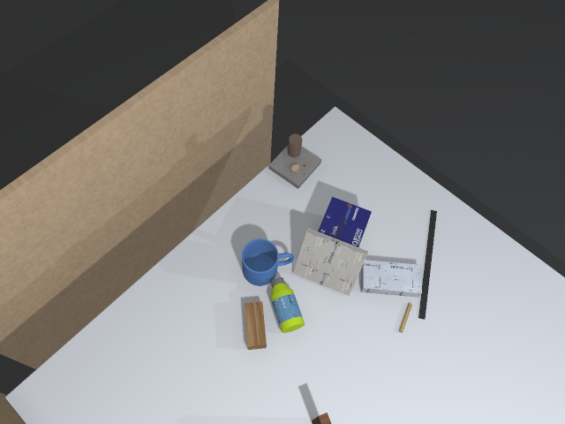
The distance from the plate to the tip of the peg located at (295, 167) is 0.8 centimeters.
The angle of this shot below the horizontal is 63°.
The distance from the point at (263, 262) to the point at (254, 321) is 14.8 centimeters.
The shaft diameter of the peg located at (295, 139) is 3.3 centimeters.
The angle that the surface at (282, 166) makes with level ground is 1°.
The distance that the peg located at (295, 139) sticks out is 5.7 centimeters.
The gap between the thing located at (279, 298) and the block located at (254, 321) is 1.9 centimeters.
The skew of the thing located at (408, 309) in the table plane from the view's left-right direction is 65°.
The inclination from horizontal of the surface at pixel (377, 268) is 0°.
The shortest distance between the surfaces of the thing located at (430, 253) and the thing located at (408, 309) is 1.8 centimeters.
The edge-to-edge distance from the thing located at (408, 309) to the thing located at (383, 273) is 1.7 centimeters.
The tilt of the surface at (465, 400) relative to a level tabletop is 0°.
